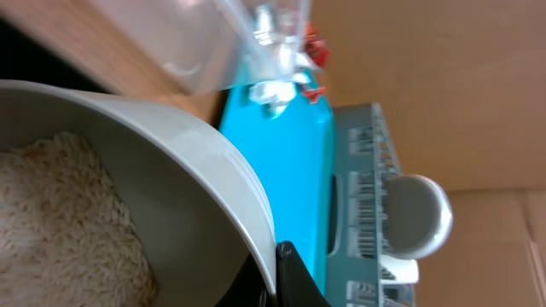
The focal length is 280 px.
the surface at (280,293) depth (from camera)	2.5 inches
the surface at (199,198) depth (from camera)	4.5 inches
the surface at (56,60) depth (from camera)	6.6 inches
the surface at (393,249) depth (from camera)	22.7 inches
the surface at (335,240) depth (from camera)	18.8 inches
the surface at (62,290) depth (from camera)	4.3 inches
